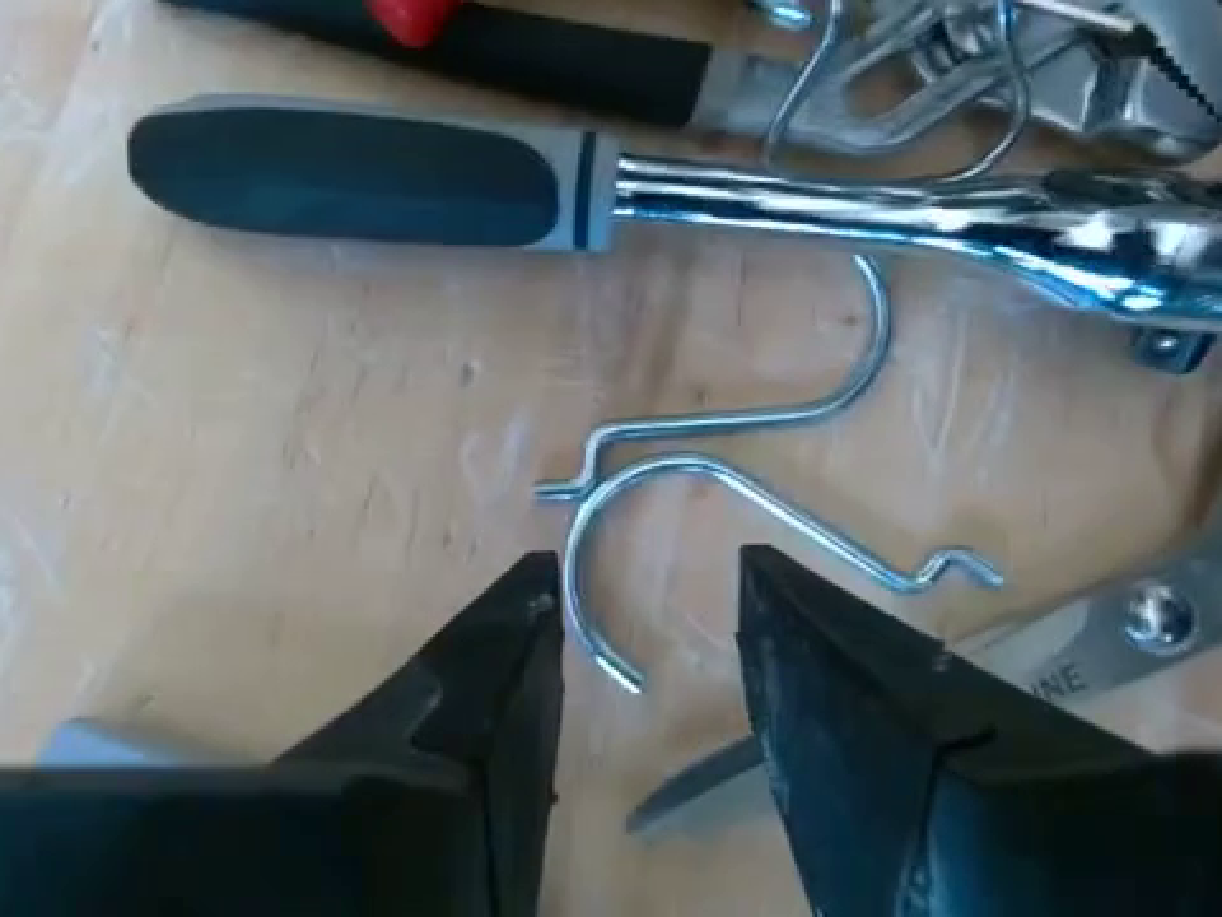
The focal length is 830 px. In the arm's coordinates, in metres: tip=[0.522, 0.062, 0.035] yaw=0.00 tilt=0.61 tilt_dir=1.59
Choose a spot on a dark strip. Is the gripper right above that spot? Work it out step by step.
Dark strip: at (591, 138)
Going straight down, the gripper lands at: (626, 607)
Error right in the picture ≈ -0.006 m
Error up in the picture ≈ 0.073 m
Picture right, in the arm's axes = (cos(yaw), sin(yaw)) = (cos(0.00), sin(0.00)) = (1.000, 0.000)
Picture up, in the arm's axes = (-sin(yaw), cos(yaw)) = (0.000, 1.000)
Move = error right × picture right + error up × picture up = -0.006 × (1.000, 0.000) + 0.073 × (0.000, 1.000) = (-0.006, 0.073) m
New position = tip + move = (0.522, 0.062) + (-0.006, 0.073) = (0.516, 0.135) m
Length of the move = √((-0.006)² + 0.073²) = 0.073 m
Lined up (within 0.02 m)? 0.073 ≥ 0.02, so no
